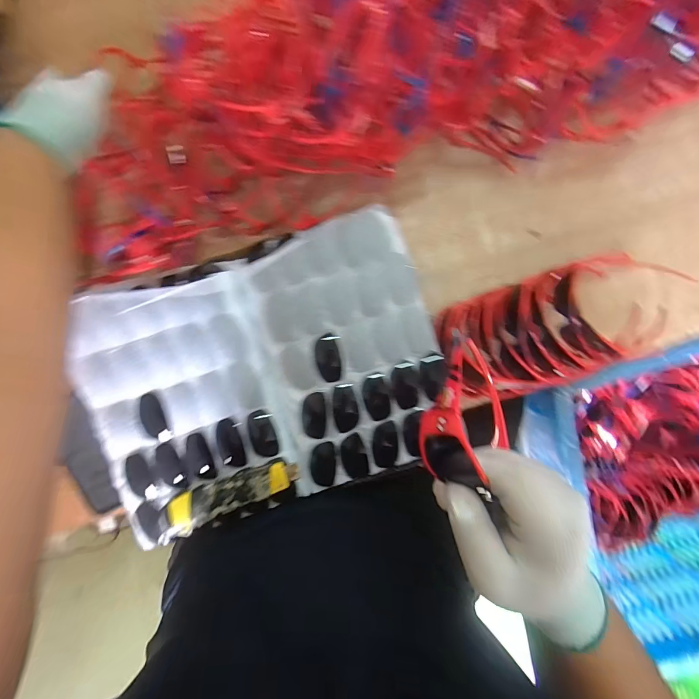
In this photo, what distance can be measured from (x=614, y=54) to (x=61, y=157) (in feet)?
1.766

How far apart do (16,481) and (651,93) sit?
0.632m

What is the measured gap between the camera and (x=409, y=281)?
39.1cm

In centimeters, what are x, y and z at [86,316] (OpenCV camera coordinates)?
(-26.7, -3.4, 35.4)

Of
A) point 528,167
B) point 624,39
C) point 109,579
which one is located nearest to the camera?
point 624,39

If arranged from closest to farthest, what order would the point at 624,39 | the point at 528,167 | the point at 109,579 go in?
1. the point at 624,39
2. the point at 528,167
3. the point at 109,579

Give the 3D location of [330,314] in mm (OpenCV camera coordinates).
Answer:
(-21, -39, 388)

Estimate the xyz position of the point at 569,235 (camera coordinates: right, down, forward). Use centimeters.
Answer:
(30.9, -16.0, 48.9)

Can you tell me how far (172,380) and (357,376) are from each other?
0.207m

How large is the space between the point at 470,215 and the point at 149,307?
411 millimetres

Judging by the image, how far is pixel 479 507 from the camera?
8.51 inches

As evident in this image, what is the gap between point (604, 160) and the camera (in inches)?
18.42

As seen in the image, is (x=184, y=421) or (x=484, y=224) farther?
(x=484, y=224)

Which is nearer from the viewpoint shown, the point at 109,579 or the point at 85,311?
the point at 85,311

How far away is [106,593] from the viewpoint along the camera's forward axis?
81.9cm

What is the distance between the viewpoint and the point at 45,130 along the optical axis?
30.0 cm

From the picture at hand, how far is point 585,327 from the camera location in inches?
16.65

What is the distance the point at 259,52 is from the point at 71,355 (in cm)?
34.4

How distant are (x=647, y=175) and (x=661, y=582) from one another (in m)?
0.737

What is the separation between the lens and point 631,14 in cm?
33.1

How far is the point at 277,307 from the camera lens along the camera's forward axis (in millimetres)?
386

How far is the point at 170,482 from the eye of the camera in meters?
0.412

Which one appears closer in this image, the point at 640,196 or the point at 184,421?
the point at 184,421
